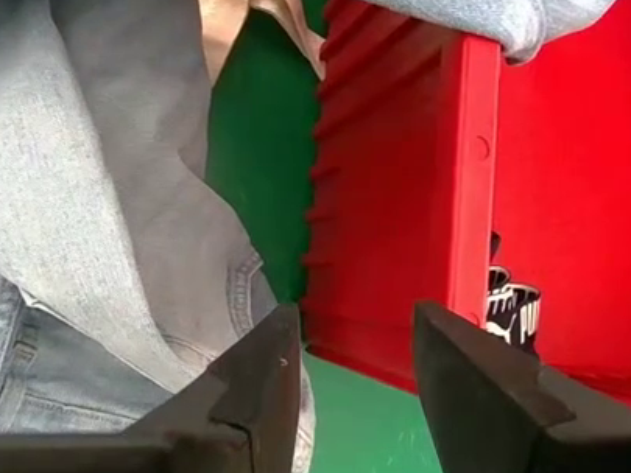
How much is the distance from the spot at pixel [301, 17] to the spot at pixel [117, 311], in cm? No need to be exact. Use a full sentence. The segment joining the spot at pixel [301, 17] and the spot at pixel [117, 311] has a length of 27 centimeters.
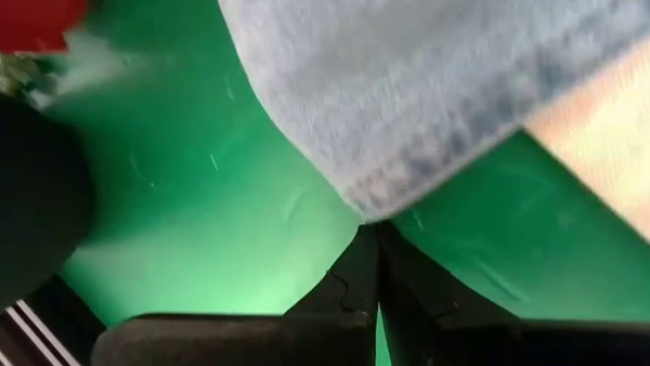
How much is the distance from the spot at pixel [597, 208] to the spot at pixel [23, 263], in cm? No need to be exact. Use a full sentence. The segment joining the spot at pixel [597, 208] and the spot at pixel [23, 263] has a length of 19 centimeters.
